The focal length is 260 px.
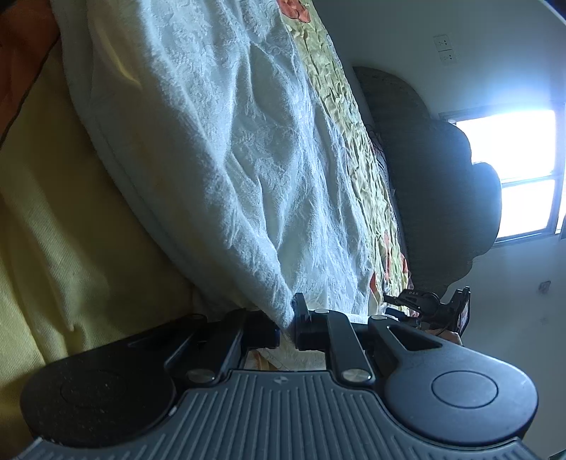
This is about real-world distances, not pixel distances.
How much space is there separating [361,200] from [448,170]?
128.2 centimetres

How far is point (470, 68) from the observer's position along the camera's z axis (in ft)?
2.959

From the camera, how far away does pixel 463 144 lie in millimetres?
1164

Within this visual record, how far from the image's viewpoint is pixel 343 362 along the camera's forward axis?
0.067m

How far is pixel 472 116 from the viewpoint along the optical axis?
42.15 inches

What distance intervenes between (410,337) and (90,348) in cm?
10.5

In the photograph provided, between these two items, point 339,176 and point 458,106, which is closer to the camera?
point 339,176

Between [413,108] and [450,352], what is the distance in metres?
1.448

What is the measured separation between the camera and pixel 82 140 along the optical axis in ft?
0.209

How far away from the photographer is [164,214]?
0.080m

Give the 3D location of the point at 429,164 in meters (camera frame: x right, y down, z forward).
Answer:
(0.861, -0.429, 1.303)

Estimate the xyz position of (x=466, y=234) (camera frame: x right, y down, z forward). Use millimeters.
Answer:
(1308, -29, 1519)

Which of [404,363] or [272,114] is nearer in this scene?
[404,363]

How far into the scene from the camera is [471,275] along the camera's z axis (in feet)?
5.776

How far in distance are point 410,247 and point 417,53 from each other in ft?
4.189

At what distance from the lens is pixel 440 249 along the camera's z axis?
1664 millimetres

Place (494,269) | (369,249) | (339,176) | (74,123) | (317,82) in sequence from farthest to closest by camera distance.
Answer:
(494,269), (369,249), (317,82), (339,176), (74,123)

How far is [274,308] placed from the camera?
0.099 m

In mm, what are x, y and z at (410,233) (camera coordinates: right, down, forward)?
(891, -33, 1644)

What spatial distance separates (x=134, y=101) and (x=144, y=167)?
0.069ft

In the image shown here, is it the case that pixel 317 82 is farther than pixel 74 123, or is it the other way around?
pixel 317 82

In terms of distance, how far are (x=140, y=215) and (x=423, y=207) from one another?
1.719 metres

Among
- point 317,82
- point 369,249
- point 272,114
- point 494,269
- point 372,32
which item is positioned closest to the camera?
point 272,114
